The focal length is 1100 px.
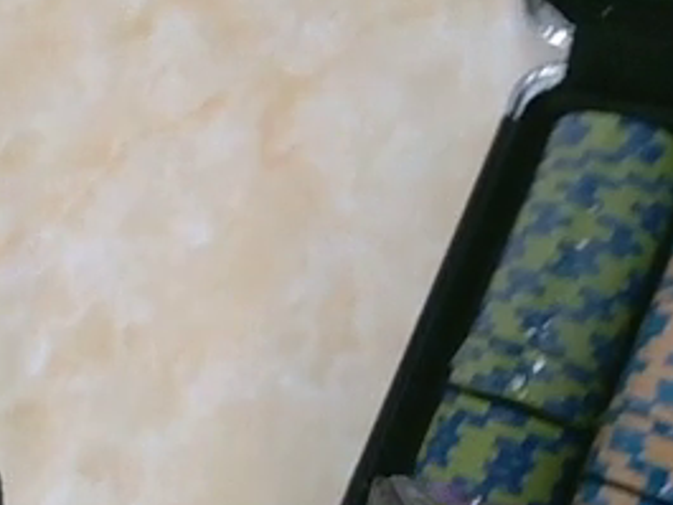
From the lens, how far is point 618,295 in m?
0.295

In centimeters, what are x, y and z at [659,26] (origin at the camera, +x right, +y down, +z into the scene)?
(8.7, -6.1, 31.7)

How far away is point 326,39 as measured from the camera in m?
0.417

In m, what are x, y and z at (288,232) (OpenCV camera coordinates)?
(-0.018, -0.007, 0.394)

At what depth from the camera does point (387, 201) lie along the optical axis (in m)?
0.382

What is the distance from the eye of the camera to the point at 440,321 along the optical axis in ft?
1.047

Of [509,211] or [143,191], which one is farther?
[143,191]

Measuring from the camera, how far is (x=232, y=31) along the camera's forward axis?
1.437 feet

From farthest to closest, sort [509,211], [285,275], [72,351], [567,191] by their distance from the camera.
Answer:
1. [72,351]
2. [285,275]
3. [509,211]
4. [567,191]

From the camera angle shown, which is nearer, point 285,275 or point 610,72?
point 610,72

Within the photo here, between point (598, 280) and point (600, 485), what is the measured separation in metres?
0.054

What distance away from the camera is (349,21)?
1.364 feet

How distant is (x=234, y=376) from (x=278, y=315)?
0.085 feet

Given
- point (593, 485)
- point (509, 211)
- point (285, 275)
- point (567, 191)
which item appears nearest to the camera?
point (593, 485)

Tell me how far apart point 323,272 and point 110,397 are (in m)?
0.094

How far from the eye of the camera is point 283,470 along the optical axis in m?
0.361

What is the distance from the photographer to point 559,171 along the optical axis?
309mm

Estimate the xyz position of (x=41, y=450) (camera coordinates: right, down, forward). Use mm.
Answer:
(-112, 75, 405)

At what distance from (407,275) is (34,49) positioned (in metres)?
0.218

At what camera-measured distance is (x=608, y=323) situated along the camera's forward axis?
0.294 meters

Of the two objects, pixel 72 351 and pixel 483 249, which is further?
pixel 72 351

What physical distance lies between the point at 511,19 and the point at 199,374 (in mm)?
162

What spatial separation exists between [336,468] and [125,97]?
0.608ft
